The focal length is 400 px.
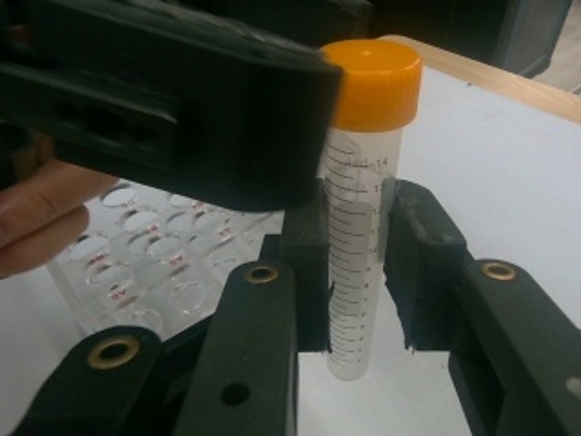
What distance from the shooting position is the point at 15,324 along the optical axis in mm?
236

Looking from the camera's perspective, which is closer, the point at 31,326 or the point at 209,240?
the point at 209,240

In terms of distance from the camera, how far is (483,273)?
2.78 inches

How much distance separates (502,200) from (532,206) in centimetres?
2.1

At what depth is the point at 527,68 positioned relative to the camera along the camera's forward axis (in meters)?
1.598

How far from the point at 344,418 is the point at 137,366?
5.96 inches

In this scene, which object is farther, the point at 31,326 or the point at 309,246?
the point at 31,326

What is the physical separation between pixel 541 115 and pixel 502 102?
3.9cm

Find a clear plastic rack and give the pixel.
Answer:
(142, 264)

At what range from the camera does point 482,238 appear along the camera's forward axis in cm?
25.2

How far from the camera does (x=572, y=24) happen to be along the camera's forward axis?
2.337 m

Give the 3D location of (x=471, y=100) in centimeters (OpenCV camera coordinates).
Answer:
(18.2, -11.8, 38.1)

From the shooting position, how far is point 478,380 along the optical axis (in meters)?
0.069

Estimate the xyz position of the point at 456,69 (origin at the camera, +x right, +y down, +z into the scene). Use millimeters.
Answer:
(207, -184, 472)

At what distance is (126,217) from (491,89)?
0.414 metres

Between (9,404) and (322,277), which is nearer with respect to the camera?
(322,277)

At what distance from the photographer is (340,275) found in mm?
100

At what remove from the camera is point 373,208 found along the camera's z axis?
3.37 inches

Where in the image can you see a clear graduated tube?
(356,264)
